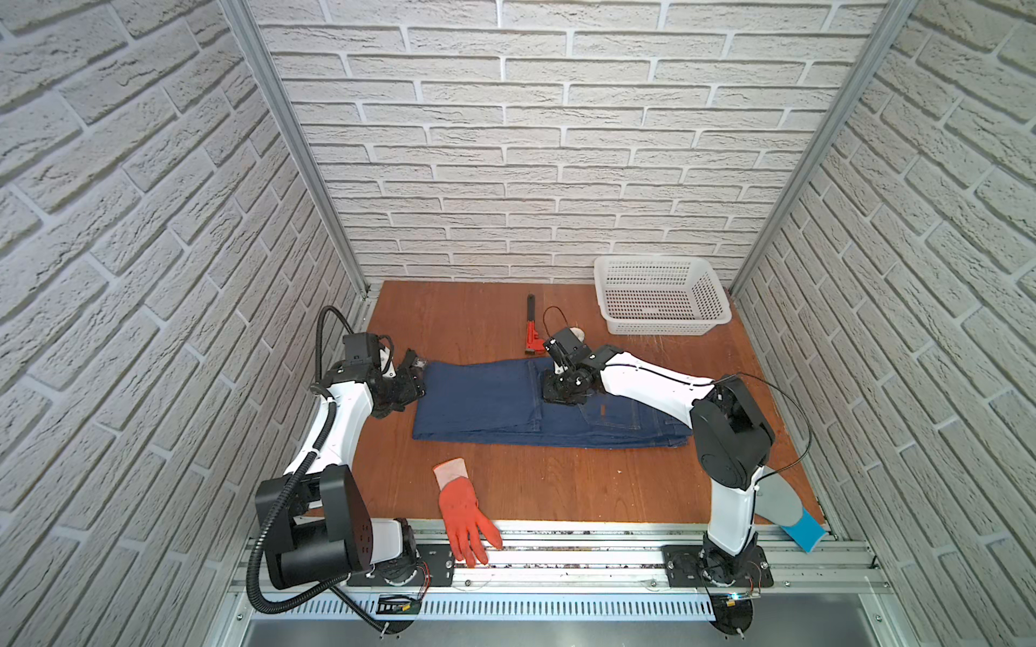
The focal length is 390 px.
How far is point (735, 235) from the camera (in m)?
1.139
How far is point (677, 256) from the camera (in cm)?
119.5
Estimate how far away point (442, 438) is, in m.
0.920
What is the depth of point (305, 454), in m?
0.462
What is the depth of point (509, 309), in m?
1.197
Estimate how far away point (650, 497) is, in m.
0.849
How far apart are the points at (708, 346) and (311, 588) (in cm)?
104.1
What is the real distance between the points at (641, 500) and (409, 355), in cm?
67.5
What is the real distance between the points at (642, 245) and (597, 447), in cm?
61.3
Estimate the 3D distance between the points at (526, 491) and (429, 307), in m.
0.622
